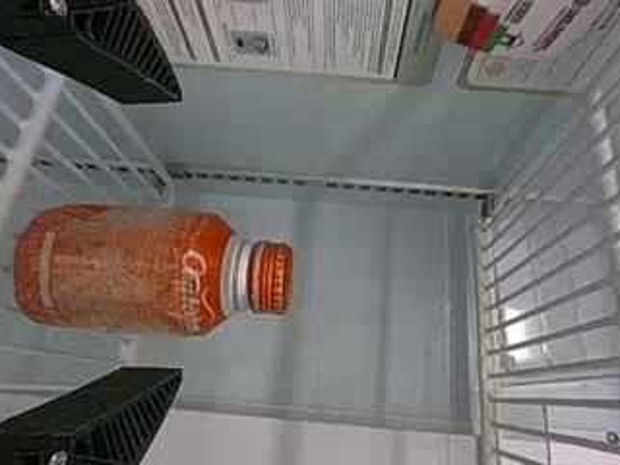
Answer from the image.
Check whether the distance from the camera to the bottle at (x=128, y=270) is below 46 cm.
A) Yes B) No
A)
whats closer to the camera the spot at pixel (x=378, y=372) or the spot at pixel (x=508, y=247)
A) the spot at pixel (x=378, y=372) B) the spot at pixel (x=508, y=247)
B)
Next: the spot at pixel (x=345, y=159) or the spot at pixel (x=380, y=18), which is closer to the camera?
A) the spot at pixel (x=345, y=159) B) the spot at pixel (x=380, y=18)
B)
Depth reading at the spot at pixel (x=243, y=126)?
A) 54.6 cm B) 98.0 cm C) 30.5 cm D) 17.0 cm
C)
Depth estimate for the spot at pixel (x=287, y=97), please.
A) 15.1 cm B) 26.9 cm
B)
